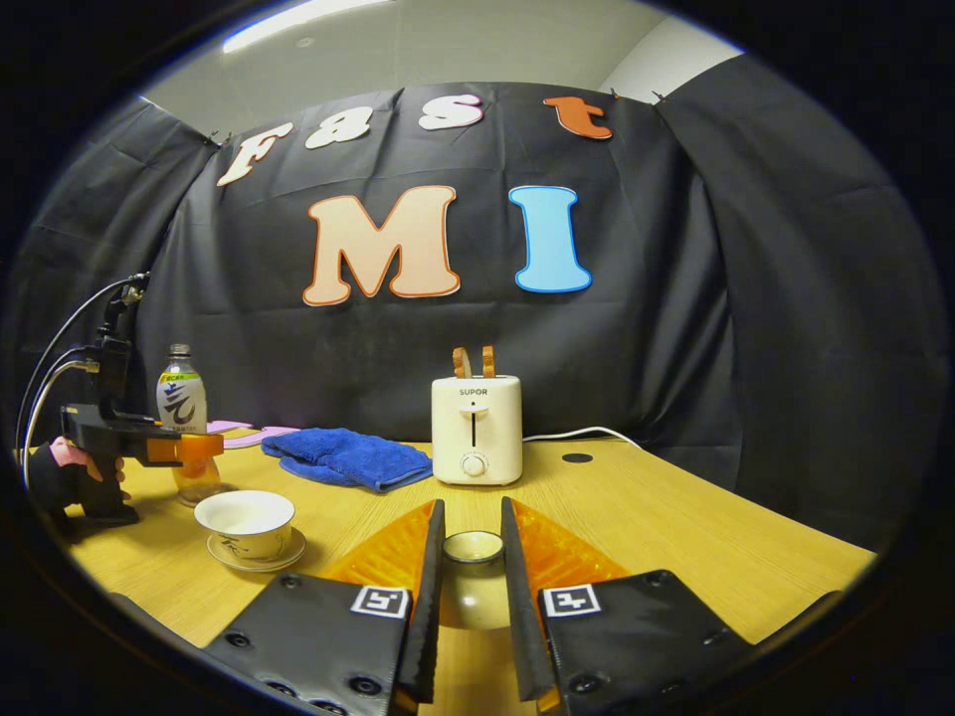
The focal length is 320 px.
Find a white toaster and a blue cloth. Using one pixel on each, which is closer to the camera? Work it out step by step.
White toaster: at (477, 434), depth ~ 42.5 cm
Blue cloth: at (336, 455), depth ~ 47.5 cm
Depths: 42.5 < 47.5
Answer: white toaster
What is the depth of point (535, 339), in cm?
67.9
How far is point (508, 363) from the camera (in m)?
0.69
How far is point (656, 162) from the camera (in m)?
0.60
